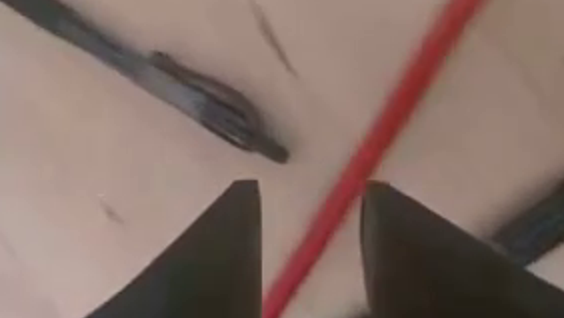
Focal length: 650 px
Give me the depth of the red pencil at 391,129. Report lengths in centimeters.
18.7 cm.
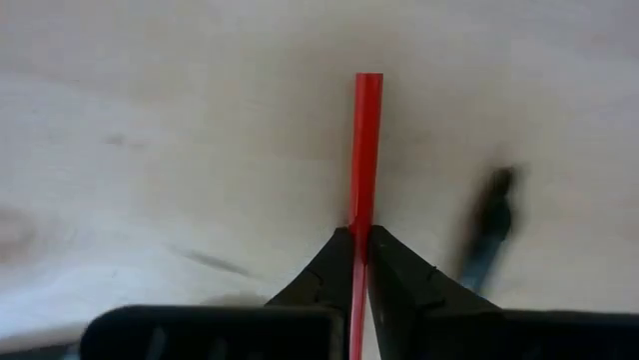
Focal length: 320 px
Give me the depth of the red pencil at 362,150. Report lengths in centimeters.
9.7 cm.
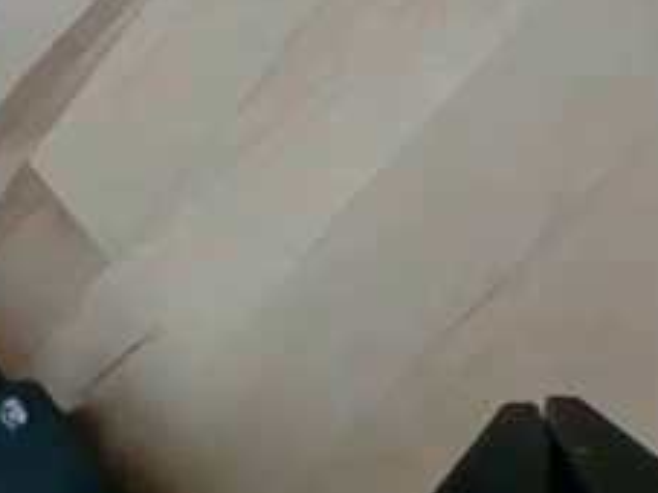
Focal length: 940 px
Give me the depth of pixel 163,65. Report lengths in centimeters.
30.2 cm.
